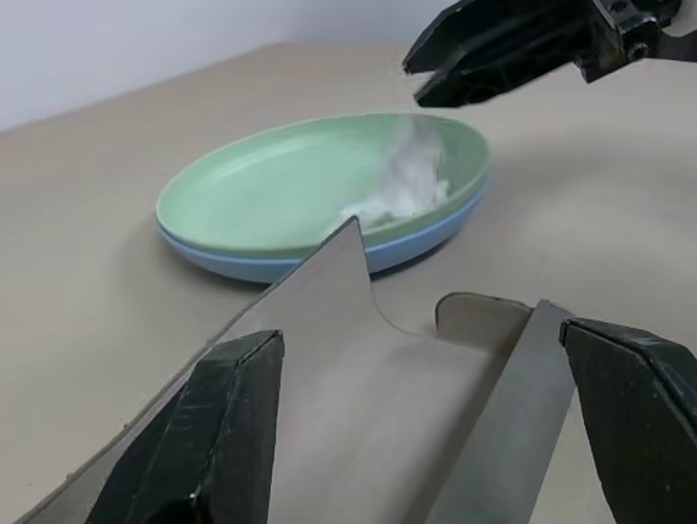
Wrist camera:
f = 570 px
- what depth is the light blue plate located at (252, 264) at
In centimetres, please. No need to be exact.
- Approx. 25 cm.
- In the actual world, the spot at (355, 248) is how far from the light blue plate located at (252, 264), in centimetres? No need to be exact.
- Approx. 6 cm.
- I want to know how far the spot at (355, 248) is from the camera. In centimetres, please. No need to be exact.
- Approx. 21 cm.
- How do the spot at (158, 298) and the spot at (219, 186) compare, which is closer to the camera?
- The spot at (158, 298).
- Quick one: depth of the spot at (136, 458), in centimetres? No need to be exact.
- Approx. 7 cm.
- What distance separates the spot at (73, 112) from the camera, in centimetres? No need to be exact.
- Approx. 63 cm.
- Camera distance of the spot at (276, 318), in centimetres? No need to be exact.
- Approx. 18 cm.
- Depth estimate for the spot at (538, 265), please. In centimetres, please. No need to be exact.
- Approx. 25 cm.
